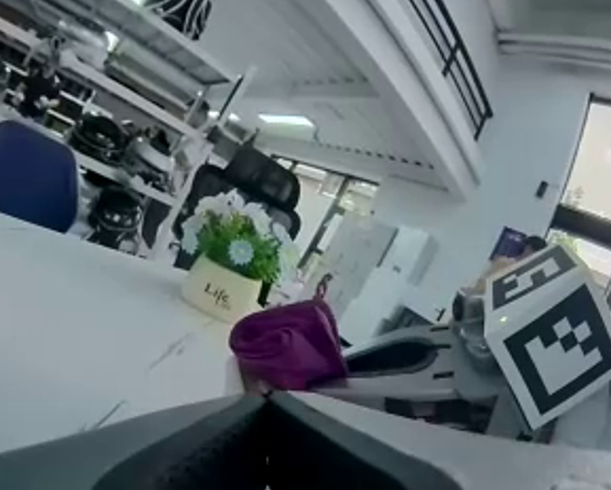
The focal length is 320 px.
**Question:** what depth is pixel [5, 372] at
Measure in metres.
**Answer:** 0.164m

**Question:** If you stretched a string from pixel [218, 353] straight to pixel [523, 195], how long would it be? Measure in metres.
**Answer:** 4.158m

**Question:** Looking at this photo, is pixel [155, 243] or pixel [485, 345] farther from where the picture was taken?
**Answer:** Pixel [155, 243]

